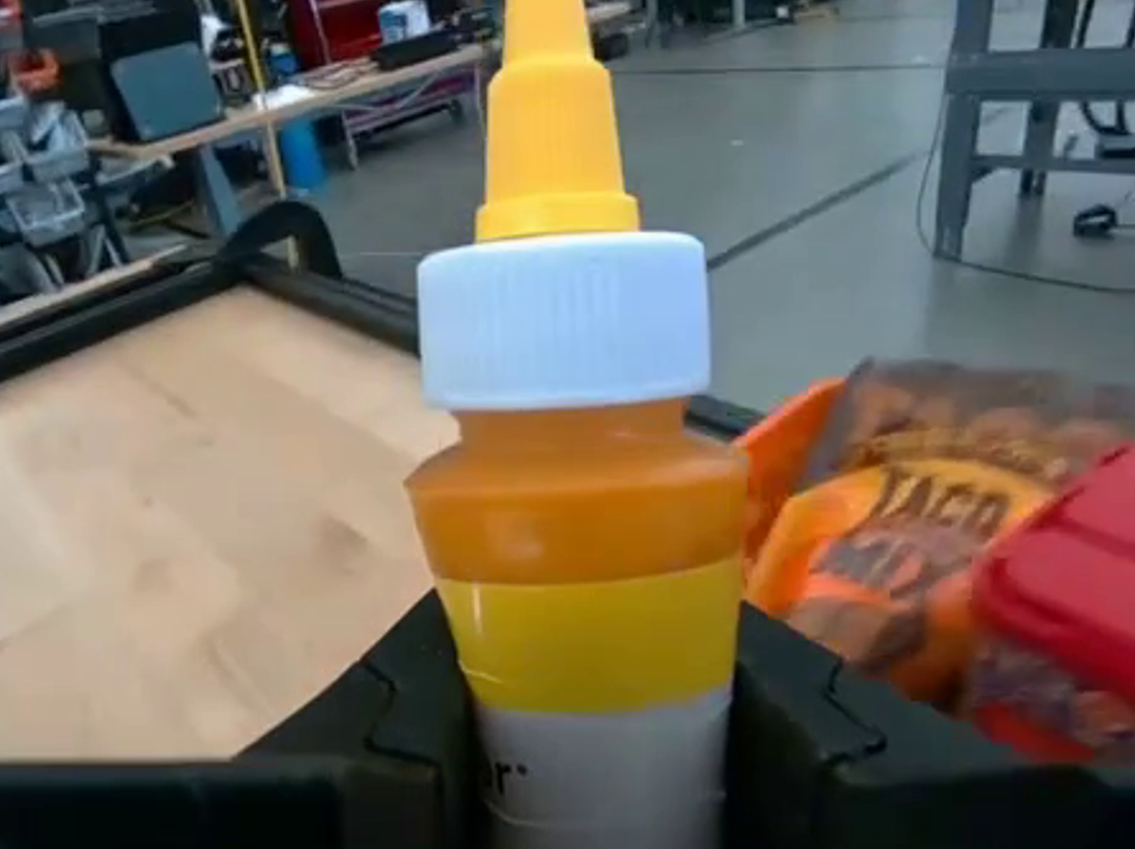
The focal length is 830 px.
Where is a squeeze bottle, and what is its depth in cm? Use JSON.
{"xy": [575, 500], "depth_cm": 6.4}
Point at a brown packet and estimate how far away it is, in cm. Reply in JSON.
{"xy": [955, 444], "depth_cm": 23.1}
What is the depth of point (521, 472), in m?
0.067
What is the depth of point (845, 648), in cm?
19.2
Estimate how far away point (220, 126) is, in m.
2.052
